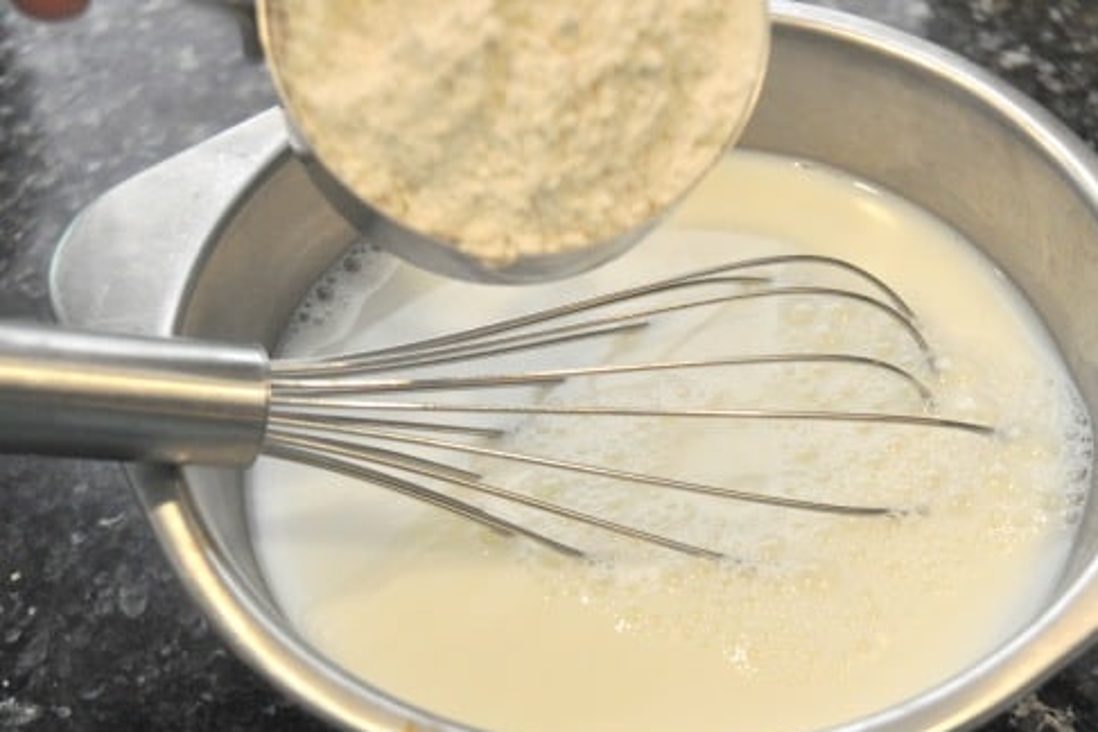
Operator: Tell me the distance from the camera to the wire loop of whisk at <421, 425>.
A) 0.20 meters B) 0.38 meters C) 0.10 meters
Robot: B) 0.38 meters
